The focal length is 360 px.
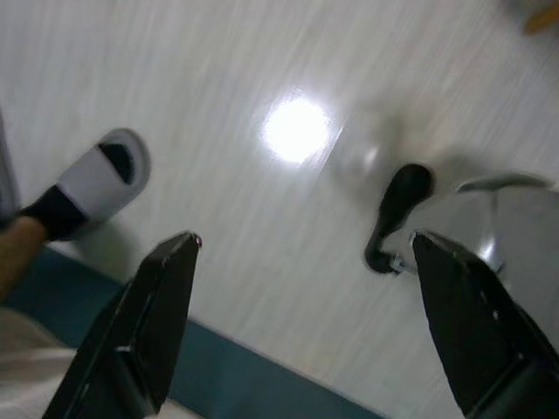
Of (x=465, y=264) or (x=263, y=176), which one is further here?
(x=263, y=176)

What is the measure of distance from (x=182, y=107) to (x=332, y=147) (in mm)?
257

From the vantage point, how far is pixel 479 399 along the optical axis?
75mm

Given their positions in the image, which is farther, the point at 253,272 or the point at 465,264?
the point at 253,272

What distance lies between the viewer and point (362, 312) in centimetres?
62.9

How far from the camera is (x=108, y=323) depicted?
0.069 metres

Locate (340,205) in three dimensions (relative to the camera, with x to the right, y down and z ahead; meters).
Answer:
(0.097, -0.005, 0.597)

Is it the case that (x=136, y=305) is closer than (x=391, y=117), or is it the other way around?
(x=136, y=305)

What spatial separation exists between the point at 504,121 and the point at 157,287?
0.606 metres

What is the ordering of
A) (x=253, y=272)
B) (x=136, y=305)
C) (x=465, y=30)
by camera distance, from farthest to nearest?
(x=253, y=272) > (x=465, y=30) > (x=136, y=305)

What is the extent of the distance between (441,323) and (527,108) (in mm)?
572

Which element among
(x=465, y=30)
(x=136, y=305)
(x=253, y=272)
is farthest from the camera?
(x=253, y=272)

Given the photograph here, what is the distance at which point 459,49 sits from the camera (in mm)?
522

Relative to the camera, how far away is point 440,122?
0.550 metres

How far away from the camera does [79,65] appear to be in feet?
1.935

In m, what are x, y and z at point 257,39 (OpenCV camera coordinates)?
(-0.039, -0.263, 0.550)

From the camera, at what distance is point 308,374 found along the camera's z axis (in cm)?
67.2

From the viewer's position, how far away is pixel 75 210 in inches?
22.71

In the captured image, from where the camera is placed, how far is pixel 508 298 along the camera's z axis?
76 mm

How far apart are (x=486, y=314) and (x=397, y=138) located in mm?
526

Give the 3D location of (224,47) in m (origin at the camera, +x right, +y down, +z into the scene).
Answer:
(-0.092, -0.255, 0.560)

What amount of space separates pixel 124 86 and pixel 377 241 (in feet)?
1.597

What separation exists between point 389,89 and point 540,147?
9.60 inches
